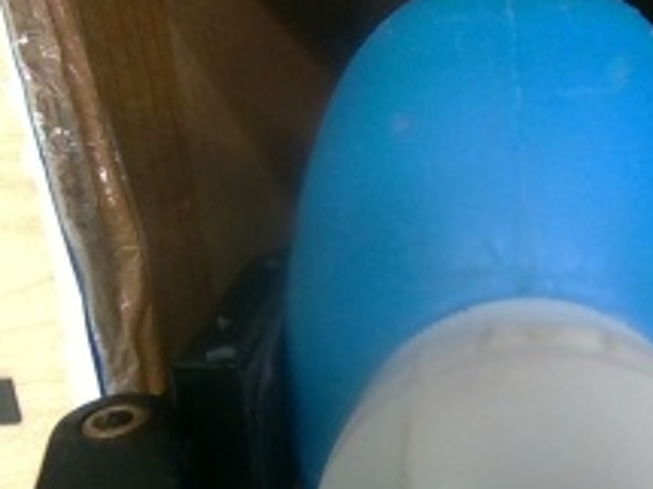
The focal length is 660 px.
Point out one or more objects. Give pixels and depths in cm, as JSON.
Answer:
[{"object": "blue bottle", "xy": [517, 189], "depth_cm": 7.0}]

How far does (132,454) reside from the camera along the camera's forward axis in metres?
0.07

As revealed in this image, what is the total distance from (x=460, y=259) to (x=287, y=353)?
2.7cm

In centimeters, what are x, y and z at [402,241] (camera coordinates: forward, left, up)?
(7.3, -0.9, 0.0)

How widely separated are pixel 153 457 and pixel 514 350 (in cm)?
3.6

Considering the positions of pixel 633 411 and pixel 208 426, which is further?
pixel 208 426

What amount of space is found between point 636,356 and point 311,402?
38 millimetres

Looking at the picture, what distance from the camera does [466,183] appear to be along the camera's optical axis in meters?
0.07

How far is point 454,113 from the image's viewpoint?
0.07 metres

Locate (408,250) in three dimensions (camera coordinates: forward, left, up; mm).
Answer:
(72, -9, -1)

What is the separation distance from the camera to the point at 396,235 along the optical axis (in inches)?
2.88

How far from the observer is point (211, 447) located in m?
0.08

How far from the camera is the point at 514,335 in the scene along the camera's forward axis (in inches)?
2.42

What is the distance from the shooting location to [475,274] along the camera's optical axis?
69mm

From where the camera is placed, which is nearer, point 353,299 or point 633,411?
point 633,411

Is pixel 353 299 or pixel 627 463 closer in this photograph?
pixel 627 463

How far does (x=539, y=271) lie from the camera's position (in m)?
0.07

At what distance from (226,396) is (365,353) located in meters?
0.02
